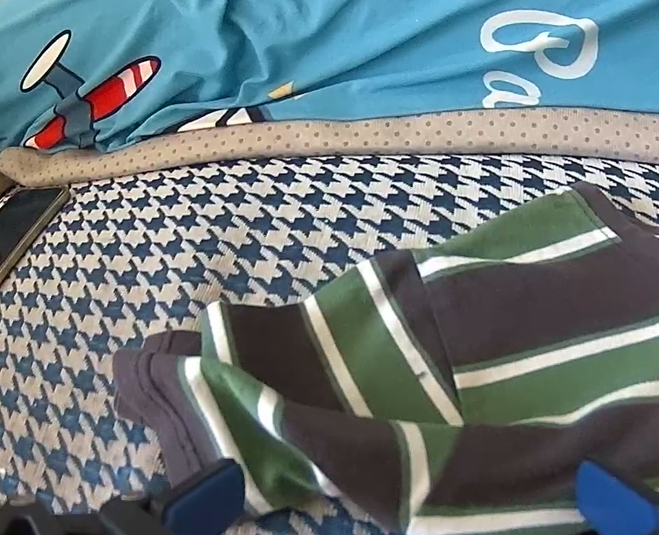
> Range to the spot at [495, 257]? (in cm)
22.6cm
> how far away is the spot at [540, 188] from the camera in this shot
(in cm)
26.7cm
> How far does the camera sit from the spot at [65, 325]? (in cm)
26.7cm
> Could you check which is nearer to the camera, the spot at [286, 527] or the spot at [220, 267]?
The spot at [286, 527]
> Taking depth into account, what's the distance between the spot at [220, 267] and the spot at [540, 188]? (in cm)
17.9cm
